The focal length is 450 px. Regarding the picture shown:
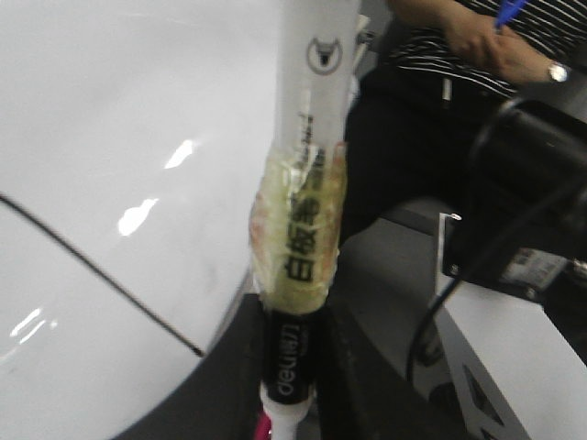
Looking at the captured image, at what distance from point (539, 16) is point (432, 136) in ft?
1.026

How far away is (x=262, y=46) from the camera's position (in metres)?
0.377

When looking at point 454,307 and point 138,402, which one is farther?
point 454,307

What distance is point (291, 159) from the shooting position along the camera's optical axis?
0.294ft

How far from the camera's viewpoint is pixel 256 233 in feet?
0.339

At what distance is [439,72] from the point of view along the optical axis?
966mm

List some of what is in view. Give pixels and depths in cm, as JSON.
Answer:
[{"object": "taped marker", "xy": [298, 229], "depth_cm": 9.5}, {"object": "striped shirt", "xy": [438, 48], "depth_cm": 100.4}]

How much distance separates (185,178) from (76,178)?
0.063 meters

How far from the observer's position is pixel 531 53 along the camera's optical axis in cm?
92.2

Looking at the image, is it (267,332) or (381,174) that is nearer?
(267,332)

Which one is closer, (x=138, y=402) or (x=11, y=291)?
(x=11, y=291)

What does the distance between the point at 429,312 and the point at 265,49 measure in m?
0.253

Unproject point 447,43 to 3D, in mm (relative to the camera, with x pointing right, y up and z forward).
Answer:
(331, 342, 986)

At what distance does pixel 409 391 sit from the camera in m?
0.075

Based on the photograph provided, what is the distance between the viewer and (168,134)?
10.34 inches

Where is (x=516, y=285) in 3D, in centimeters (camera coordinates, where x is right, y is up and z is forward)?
(20.8, -7.8, 42.6)

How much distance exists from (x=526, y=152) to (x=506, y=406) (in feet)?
0.734

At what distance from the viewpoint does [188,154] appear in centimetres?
26.9
